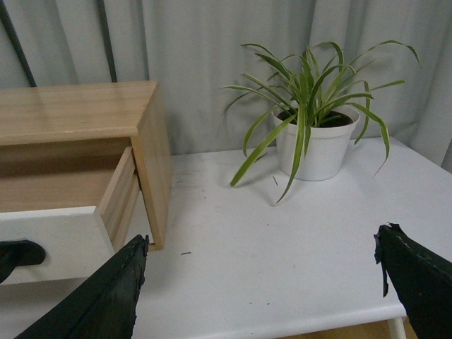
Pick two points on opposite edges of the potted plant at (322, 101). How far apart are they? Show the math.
True span ≈ 28.7 cm
Edges: (321, 43), (324, 178)
Apparent span = √((324 - 321)² + (178 - 43)²) = 135 px
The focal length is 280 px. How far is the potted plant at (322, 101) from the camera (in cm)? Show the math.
Depth = focal length · true span / apparent span = 280 · 28.7 / 135 = 59.5 cm
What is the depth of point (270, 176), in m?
0.621
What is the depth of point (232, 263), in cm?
42.5
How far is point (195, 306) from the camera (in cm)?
36.5
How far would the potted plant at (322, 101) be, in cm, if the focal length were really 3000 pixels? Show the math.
Depth = focal length · true span / apparent span = 3000 · 28.7 / 135 = 637.8 cm
